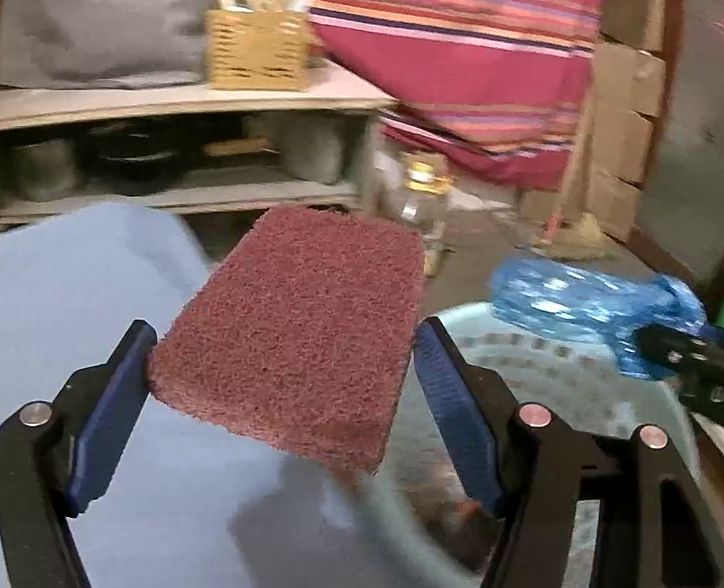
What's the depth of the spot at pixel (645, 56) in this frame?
117.7 cm
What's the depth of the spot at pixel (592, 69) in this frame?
126.1 cm
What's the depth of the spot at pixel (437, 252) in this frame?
113.8 cm
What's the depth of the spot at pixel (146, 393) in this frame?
9.9 cm
